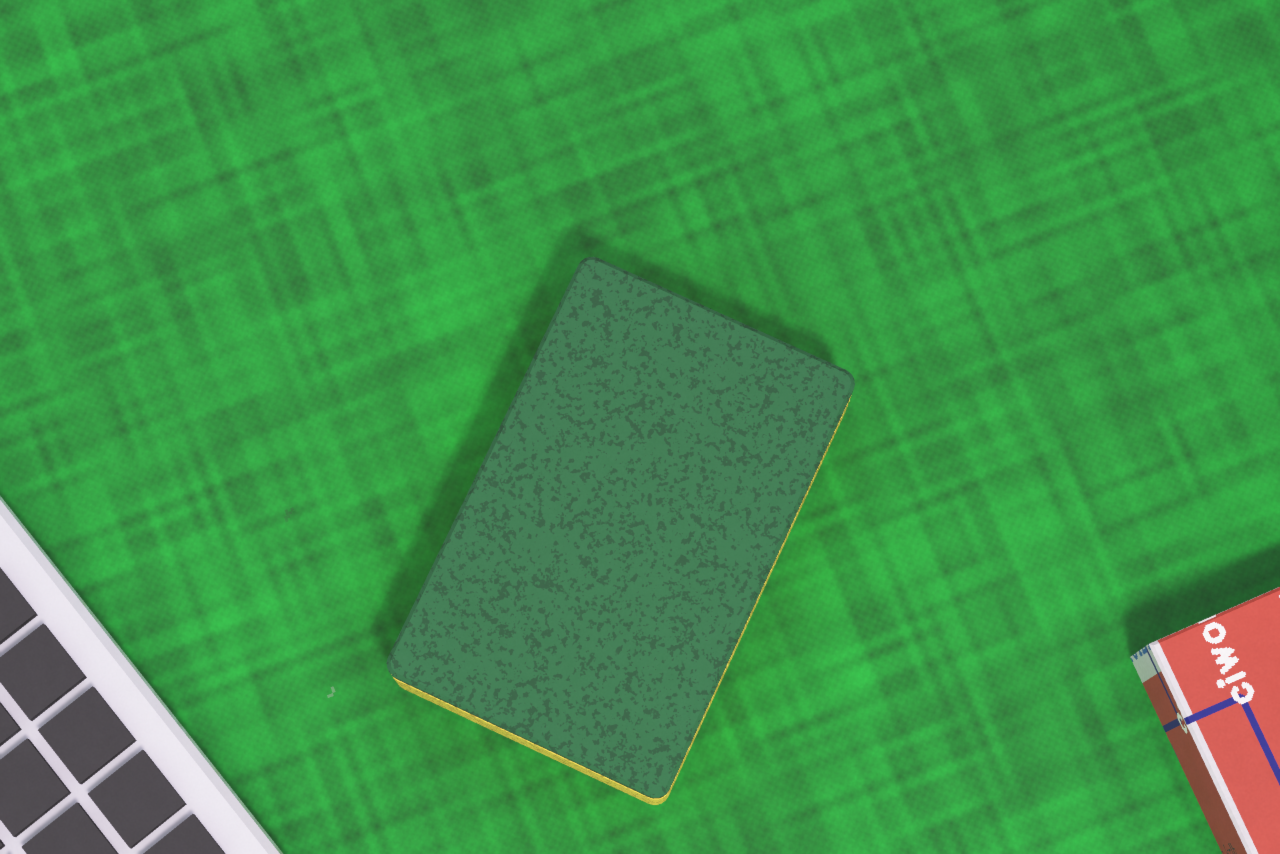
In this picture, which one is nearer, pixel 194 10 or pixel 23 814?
pixel 23 814

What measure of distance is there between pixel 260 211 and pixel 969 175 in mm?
175

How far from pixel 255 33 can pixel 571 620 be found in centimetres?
17.3

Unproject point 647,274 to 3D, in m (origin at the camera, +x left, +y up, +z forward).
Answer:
(-0.002, 0.037, 0.693)

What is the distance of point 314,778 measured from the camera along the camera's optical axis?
26.32 inches

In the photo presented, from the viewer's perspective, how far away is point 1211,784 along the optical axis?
25.45 inches

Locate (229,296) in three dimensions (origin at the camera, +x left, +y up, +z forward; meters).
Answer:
(0.100, 0.032, 0.692)

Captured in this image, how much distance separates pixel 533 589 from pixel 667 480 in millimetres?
40

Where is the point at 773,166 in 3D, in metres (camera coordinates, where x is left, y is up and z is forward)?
(-0.033, 0.064, 0.699)

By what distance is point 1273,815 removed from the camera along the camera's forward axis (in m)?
0.641

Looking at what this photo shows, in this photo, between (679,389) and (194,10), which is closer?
(679,389)

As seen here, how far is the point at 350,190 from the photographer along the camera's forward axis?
0.697 meters

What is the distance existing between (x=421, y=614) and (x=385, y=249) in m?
0.099

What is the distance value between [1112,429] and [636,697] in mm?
137

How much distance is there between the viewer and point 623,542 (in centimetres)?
65.2

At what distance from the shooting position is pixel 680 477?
2.151 ft

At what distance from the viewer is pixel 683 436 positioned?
65.8cm

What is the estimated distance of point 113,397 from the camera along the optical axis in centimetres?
68.7

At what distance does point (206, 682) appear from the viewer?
2.208 feet

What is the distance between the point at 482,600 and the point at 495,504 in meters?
0.023
